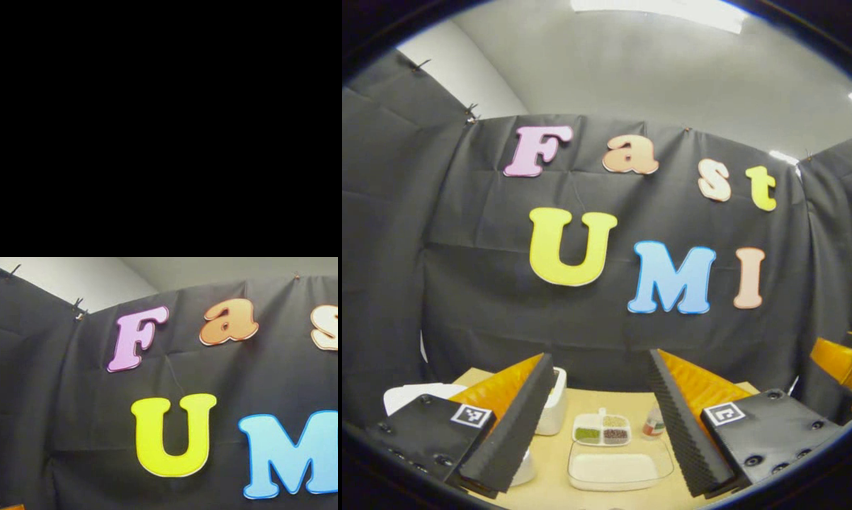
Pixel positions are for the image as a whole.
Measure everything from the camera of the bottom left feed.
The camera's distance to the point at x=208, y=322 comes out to 1.06 m.
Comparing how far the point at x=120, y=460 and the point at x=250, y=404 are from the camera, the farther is the point at x=120, y=460.
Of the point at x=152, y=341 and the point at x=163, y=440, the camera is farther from the point at x=152, y=341.
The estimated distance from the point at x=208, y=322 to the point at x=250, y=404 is 0.45 m.
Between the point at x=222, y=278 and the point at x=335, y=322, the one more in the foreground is the point at x=335, y=322.
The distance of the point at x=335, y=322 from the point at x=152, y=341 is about 0.75 m.
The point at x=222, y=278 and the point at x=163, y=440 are 2.27 m apart.
